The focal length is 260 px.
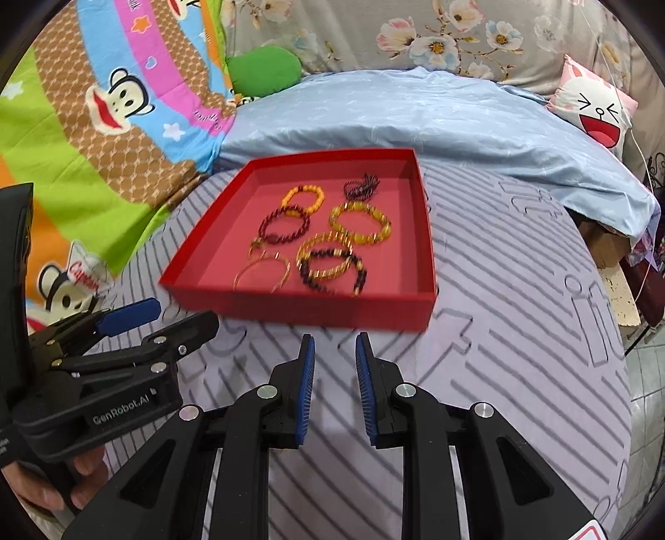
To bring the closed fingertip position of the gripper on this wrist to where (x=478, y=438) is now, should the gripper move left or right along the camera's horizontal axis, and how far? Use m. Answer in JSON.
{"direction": "right", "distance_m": 0.040}

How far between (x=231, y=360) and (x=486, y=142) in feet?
1.720

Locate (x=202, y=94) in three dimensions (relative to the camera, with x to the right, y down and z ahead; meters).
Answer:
(-0.395, -0.555, 0.547)

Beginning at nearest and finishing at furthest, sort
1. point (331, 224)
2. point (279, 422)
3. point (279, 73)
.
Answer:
point (279, 422)
point (331, 224)
point (279, 73)

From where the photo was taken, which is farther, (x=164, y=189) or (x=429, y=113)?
(x=429, y=113)

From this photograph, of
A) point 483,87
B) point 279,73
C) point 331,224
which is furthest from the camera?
point 279,73

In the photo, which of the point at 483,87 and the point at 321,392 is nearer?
the point at 321,392

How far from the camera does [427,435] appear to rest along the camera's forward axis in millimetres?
57

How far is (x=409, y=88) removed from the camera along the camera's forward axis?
64.2 centimetres

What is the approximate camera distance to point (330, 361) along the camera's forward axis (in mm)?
192

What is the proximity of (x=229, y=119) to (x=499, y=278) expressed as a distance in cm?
74.3

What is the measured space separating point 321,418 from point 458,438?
12.3 cm

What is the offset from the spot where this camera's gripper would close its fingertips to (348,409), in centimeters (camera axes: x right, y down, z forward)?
(0.9, 5.6, 3.7)

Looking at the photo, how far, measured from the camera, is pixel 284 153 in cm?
48.9

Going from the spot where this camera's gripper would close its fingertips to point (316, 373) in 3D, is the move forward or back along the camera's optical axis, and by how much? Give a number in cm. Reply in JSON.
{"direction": "forward", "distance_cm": 5.8}

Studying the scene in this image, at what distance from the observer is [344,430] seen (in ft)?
0.517

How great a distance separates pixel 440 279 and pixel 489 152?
1.119ft

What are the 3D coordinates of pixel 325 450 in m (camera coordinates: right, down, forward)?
(-0.006, 0.118, 0.150)

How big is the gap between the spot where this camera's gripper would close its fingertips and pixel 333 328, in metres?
0.079

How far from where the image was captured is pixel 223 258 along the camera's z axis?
28.6 cm

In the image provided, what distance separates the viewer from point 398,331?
0.647 ft

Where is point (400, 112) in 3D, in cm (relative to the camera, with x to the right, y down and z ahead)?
(14.5, -36.2, 46.1)

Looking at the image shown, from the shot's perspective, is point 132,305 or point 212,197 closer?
point 132,305

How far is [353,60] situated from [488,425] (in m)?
1.314

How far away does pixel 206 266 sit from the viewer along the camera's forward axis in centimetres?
27.9

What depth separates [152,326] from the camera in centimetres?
23.9

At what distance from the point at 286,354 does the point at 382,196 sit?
0.227 meters
